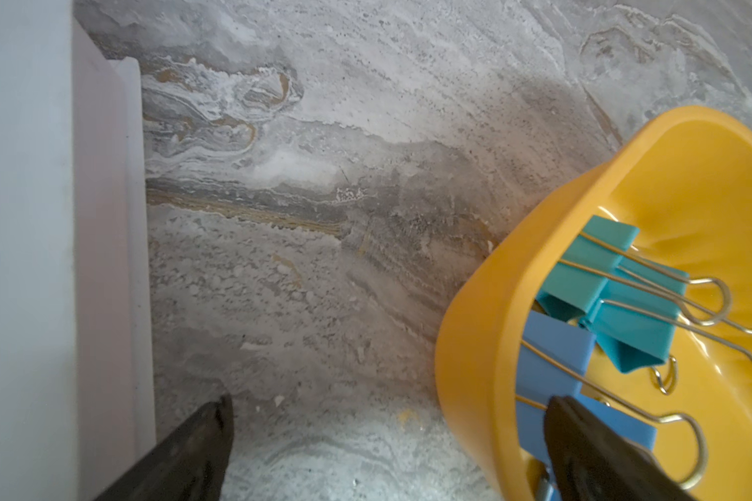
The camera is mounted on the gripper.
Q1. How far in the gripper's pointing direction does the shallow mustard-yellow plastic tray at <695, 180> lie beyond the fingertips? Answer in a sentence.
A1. Counting only the direction the gripper points, the shallow mustard-yellow plastic tray at <695, 180> is ahead of the jaw tips by 6.4 centimeters.

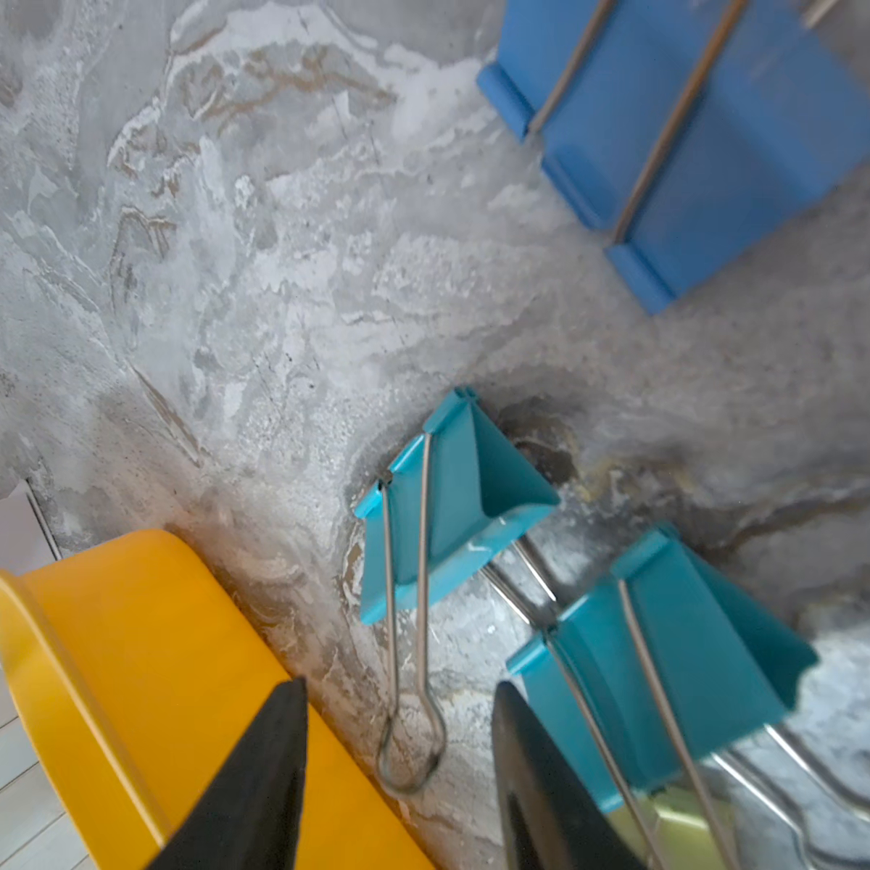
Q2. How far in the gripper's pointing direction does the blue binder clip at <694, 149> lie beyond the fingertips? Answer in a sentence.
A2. Counting only the direction the gripper points, the blue binder clip at <694, 149> is ahead of the jaw tips by 0.8 centimeters.

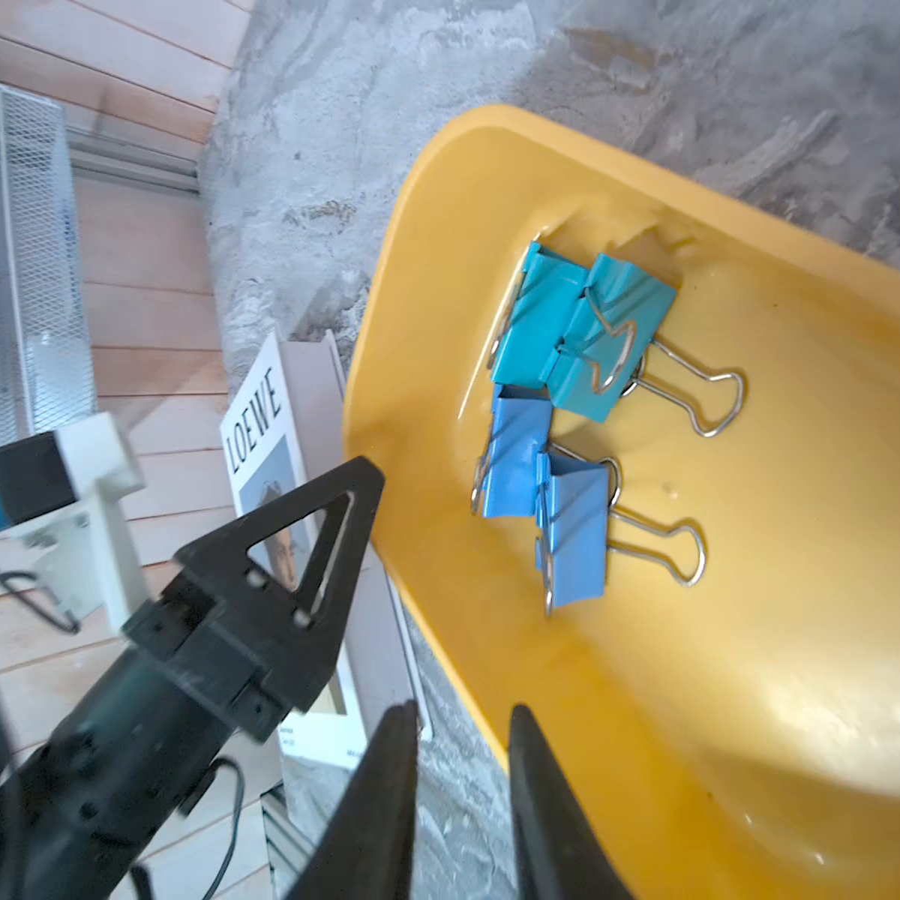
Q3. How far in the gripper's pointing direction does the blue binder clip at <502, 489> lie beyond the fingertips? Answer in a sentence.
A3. Counting only the direction the gripper points, the blue binder clip at <502, 489> is ahead of the jaw tips by 12.6 centimeters.

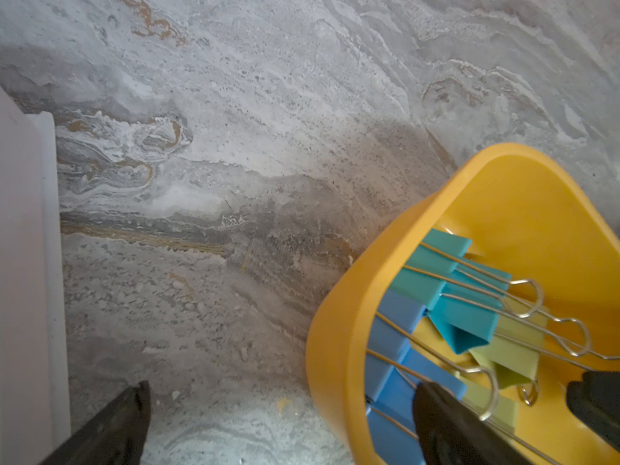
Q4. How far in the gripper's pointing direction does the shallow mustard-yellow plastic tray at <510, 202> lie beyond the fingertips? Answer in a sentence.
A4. Counting only the direction the gripper points, the shallow mustard-yellow plastic tray at <510, 202> is ahead of the jaw tips by 7.0 centimeters.

